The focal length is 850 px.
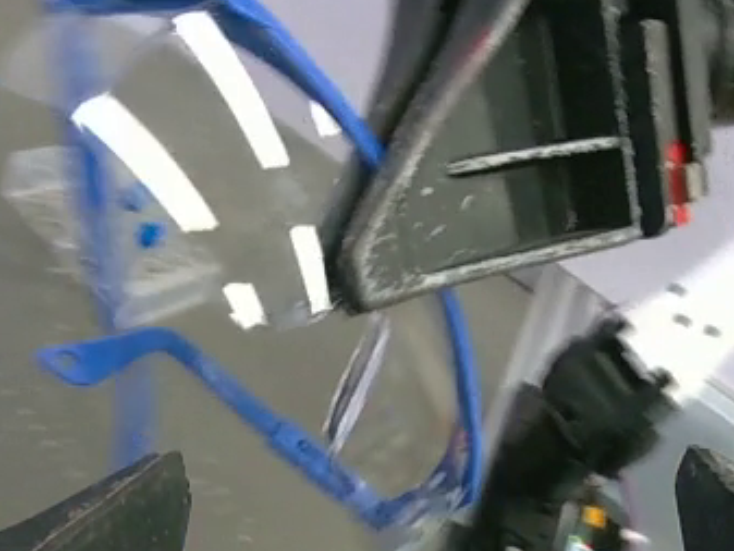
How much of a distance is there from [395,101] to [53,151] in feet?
1.556

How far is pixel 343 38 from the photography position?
2.761 feet

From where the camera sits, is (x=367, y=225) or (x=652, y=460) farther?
(x=652, y=460)

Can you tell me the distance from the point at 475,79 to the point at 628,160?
4.1 cm

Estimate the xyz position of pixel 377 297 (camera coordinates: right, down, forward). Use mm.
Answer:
(2, 4, 163)

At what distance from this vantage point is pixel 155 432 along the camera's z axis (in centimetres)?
51.6

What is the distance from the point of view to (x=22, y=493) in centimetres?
44.9

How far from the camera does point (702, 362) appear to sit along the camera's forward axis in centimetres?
52.8

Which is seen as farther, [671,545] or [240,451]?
[671,545]

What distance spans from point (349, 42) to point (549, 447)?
0.453 metres

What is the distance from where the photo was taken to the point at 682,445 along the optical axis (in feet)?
2.553

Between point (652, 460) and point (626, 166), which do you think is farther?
point (652, 460)

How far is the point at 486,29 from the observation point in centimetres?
18.1

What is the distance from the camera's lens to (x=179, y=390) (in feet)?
1.797

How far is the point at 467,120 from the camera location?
0.182m

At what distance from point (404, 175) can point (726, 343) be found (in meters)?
0.428

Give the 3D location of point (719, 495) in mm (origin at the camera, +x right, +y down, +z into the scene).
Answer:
(53, 33, 121)
